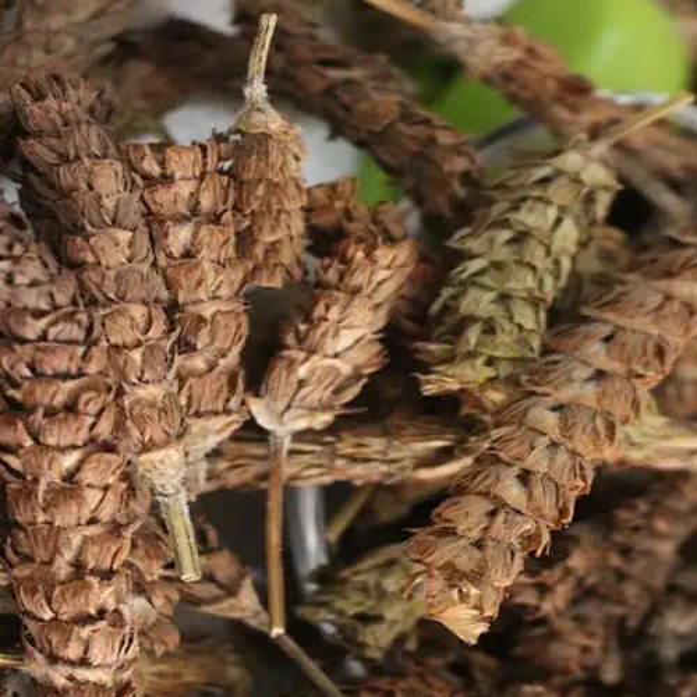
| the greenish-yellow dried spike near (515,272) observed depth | 18.4 centimetres |
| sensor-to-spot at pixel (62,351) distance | 15.7 centimetres |
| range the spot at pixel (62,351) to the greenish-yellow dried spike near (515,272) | 5.0 centimetres |
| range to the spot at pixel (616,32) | 22.8 centimetres |
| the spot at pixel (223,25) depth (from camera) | 21.6 centimetres |
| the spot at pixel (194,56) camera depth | 20.5 centimetres |
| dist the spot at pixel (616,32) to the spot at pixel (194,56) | 5.6 centimetres |
